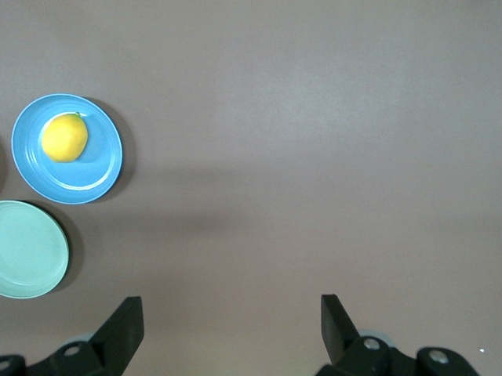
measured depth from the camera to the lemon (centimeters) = 49.6
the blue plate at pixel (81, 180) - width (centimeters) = 19.6
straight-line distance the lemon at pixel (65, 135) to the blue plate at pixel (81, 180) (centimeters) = 10.0
